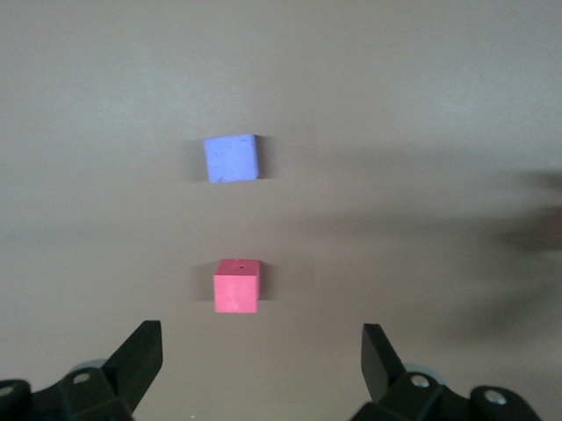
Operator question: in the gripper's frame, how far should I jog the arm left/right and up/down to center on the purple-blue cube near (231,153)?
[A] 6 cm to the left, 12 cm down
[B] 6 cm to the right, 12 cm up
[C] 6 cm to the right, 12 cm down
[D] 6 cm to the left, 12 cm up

D

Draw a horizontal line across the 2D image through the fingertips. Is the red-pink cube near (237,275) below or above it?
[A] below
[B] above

B

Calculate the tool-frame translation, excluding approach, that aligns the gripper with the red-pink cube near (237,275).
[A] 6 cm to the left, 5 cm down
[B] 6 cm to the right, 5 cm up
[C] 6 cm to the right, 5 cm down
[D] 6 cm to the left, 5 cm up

A

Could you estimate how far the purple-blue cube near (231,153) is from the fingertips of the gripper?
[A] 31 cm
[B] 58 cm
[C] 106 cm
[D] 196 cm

A

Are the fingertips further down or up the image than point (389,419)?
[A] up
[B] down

A

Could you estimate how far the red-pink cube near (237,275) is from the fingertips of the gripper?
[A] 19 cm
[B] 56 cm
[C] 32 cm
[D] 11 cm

C

